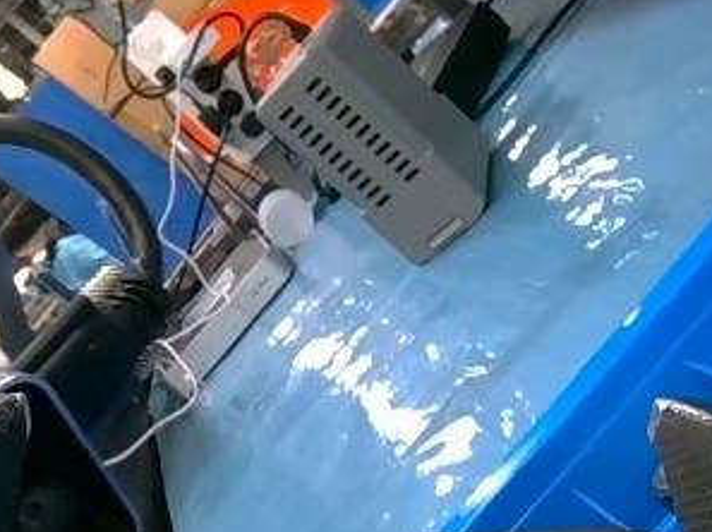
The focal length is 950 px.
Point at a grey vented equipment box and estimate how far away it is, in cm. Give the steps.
Position in the image: (351, 111)
Opposite edges: (292, 59), (473, 220)
Apparent size = sqrt((473 - 292)^2 + (220 - 59)^2) = 242 px
Actual size: about 17.6 cm
Depth = focal length * actual size / apparent size = 950 * 17.6 / 242 = 69.1 cm
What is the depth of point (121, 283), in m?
0.161
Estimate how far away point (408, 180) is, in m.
0.686
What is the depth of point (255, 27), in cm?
107.7
